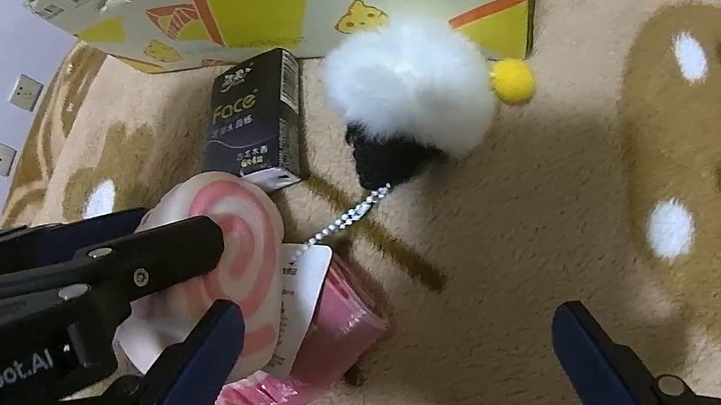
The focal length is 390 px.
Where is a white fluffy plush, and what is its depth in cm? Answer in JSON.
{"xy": [417, 79], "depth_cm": 11.3}
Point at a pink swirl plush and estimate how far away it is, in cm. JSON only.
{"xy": [249, 278], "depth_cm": 12.3}
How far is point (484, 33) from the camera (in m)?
0.133
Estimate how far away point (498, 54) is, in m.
0.146
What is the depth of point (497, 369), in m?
0.127
